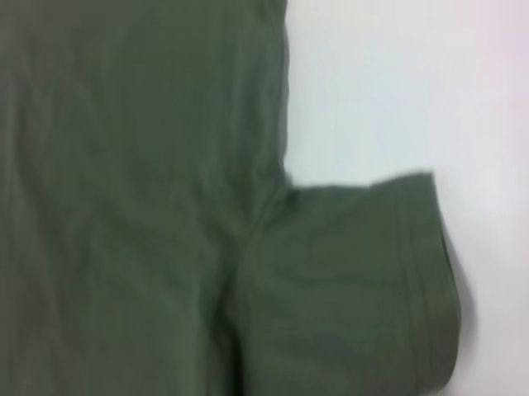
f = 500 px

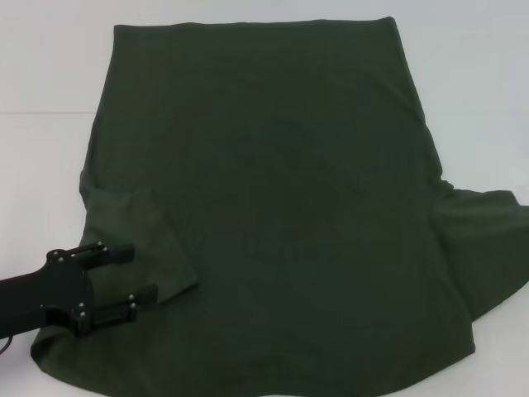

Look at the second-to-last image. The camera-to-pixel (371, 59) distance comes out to 32.5 cm.
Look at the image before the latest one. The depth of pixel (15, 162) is 43.8 cm.
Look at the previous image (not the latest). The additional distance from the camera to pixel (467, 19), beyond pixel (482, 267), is 5.1 cm.
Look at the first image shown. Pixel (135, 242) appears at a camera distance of 35.1 cm.
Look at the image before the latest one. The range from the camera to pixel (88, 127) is 41.5 cm.
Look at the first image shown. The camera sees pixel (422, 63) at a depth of 30.8 cm.
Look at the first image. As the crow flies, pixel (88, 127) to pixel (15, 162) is 7.9 cm.
